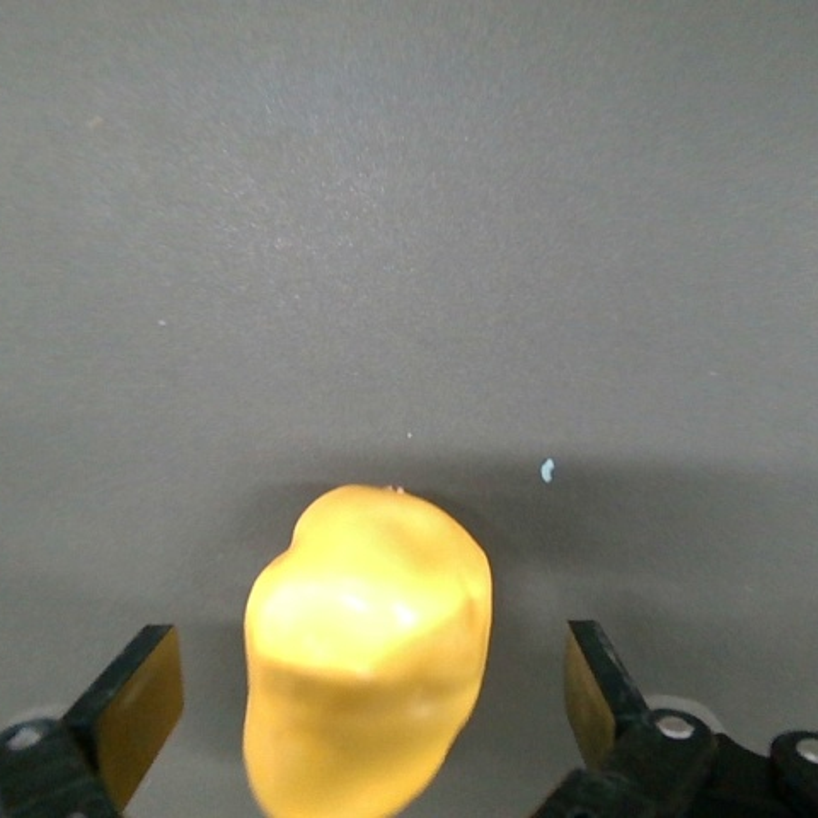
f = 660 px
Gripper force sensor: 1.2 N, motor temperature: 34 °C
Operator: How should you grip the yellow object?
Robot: Gently, with a finger on each side.
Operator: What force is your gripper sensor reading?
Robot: 1.2 N
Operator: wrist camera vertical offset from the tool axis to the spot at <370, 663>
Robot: The spot at <370, 663> is 0.6 centimetres up.
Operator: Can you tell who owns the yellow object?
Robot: No, I can't tell who owns it from the photo.
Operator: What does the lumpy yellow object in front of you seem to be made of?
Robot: It looks like smooth, shiny plastic.
